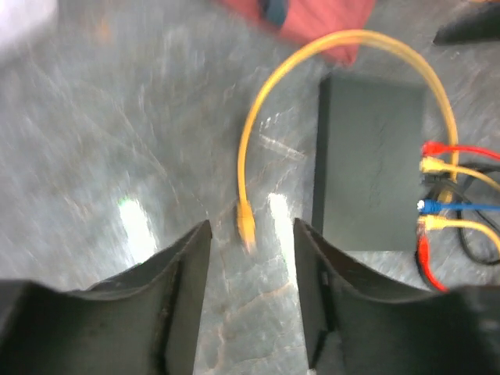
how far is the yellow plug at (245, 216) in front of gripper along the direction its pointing The yellow plug at (245, 216): 0.074m.
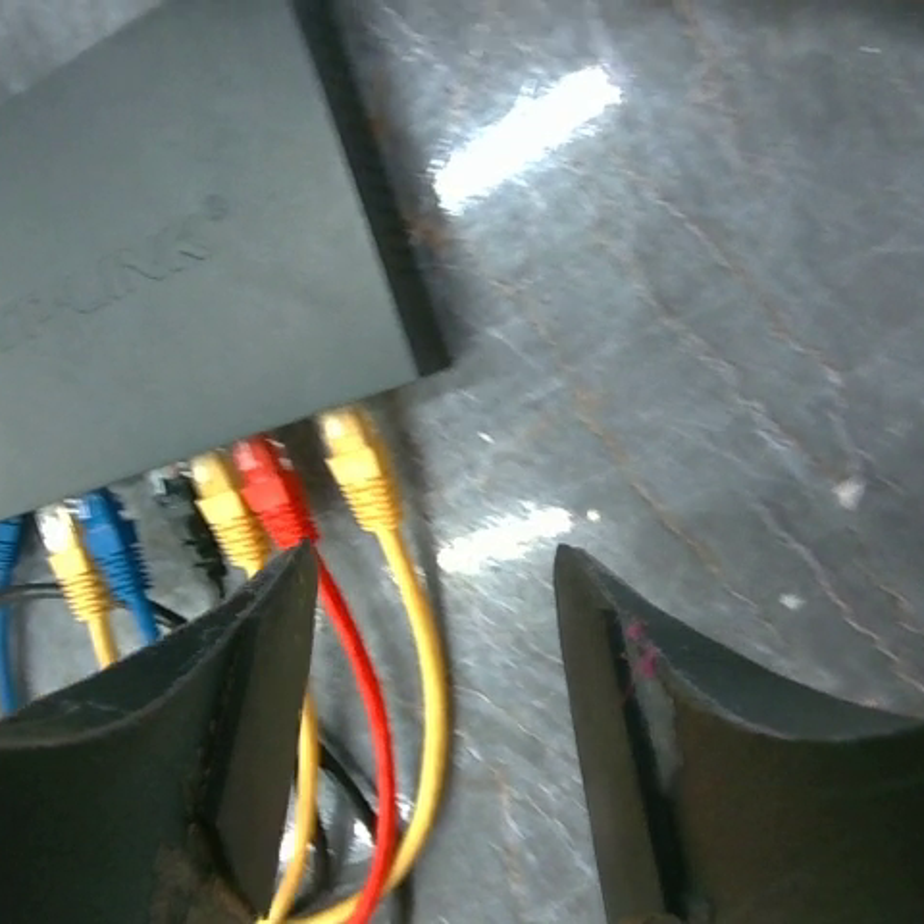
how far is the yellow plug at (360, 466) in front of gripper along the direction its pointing The yellow plug at (360, 466): 0.044m.
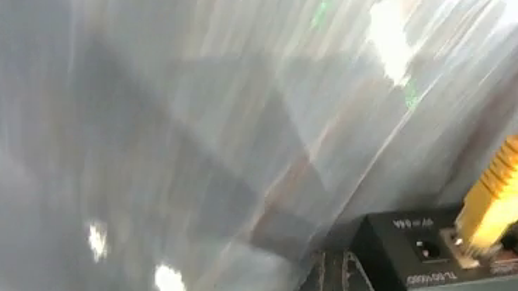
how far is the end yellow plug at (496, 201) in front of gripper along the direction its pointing The end yellow plug at (496, 201): 0.009m.
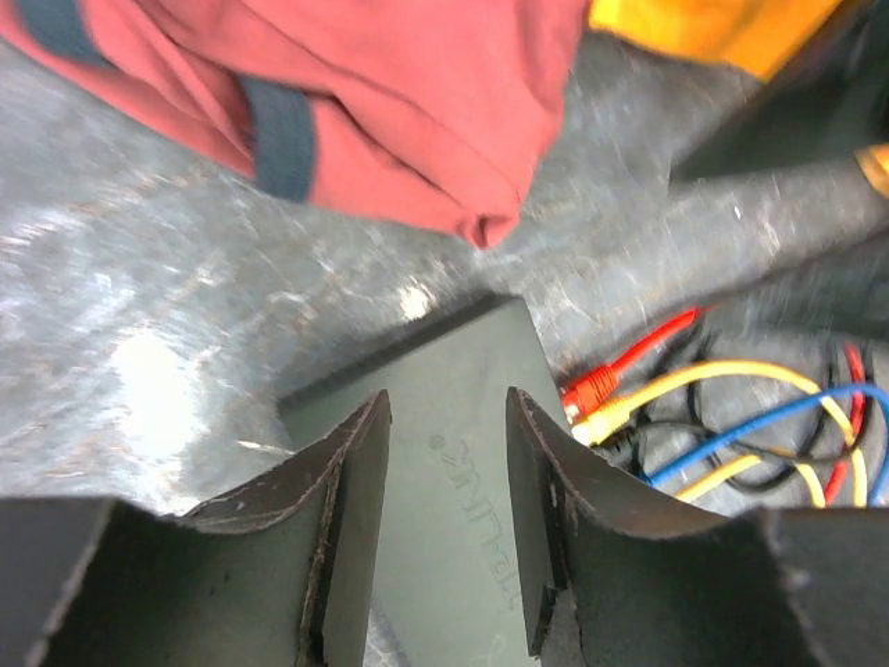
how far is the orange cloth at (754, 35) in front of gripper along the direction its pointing The orange cloth at (754, 35): 0.181m.
